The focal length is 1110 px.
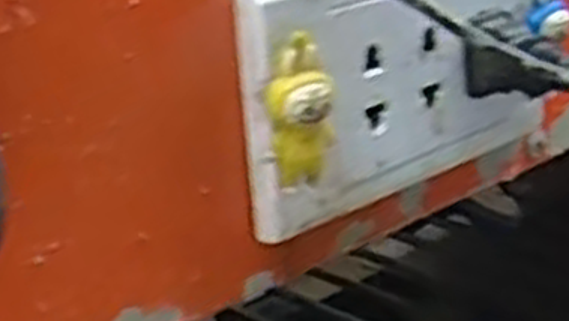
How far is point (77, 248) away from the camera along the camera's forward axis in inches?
10.38

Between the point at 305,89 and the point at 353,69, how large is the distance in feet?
0.11

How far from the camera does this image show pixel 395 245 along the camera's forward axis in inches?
51.68

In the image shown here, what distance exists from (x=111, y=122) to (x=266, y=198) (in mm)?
50

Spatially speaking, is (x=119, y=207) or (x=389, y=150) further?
(x=389, y=150)

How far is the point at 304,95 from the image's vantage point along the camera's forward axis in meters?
0.27

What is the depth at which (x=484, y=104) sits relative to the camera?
34.1 cm

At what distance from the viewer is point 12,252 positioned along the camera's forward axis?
0.827 feet

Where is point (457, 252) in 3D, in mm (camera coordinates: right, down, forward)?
(197, 106, 1266)

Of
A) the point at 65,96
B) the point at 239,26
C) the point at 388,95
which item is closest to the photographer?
the point at 65,96

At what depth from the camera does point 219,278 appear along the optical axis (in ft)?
0.97

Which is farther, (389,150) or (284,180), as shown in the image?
(389,150)

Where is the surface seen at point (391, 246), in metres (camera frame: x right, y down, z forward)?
(0.126, 0.103, 1.318)

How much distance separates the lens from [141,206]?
0.904 feet

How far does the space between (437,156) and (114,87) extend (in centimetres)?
11.1

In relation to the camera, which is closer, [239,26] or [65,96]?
[65,96]

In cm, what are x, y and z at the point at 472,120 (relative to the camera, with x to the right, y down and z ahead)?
(5.8, -1.2, 33.9)

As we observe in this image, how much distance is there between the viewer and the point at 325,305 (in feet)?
3.97

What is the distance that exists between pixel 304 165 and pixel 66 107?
2.45 inches

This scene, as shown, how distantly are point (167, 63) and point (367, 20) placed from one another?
0.06 metres

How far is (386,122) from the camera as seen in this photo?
31.2 cm

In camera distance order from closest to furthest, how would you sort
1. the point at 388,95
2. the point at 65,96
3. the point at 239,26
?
1. the point at 65,96
2. the point at 239,26
3. the point at 388,95

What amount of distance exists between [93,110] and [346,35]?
7.4cm
